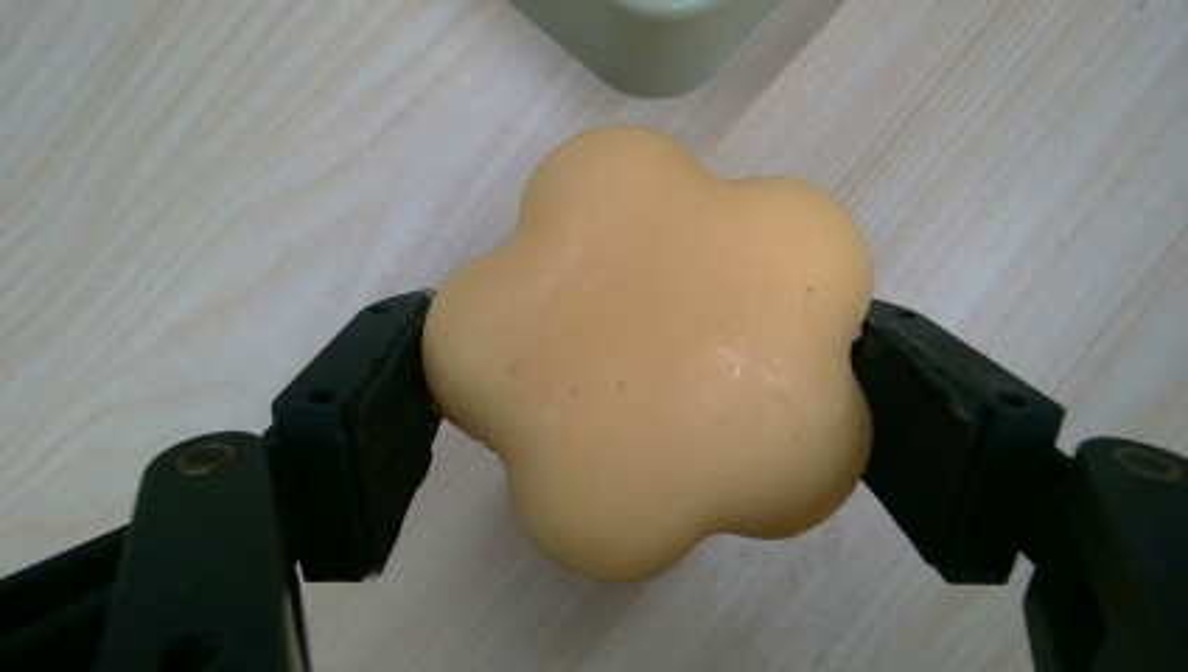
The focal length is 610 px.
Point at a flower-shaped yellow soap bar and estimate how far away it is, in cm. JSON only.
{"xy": [640, 337], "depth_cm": 7.8}
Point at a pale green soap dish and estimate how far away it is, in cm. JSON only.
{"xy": [654, 46], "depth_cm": 13.7}
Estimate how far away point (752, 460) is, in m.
0.075
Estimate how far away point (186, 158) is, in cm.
15.8
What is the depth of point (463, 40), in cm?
16.0
